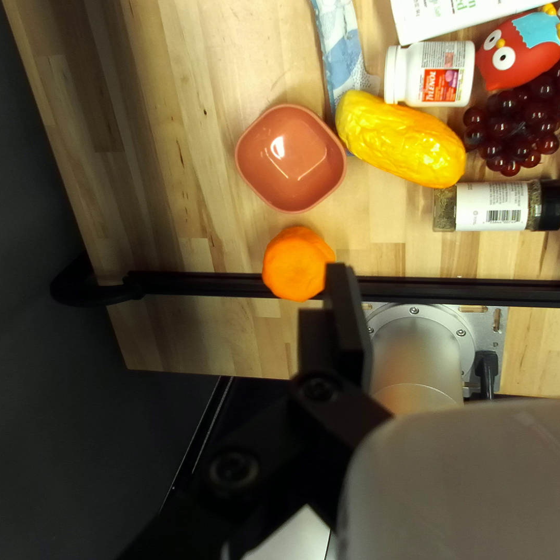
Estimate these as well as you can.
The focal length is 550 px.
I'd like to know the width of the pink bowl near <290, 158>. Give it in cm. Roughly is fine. 9 cm
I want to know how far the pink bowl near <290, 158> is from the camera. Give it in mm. 520 mm
